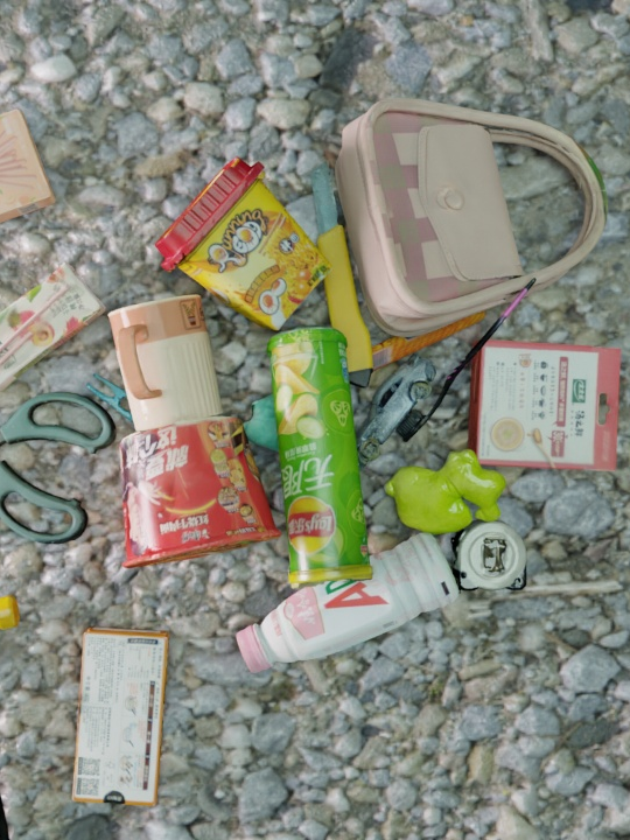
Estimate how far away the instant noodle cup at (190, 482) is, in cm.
91.5
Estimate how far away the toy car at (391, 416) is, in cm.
95.9
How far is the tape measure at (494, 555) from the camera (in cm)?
97.4
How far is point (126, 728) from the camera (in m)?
0.95
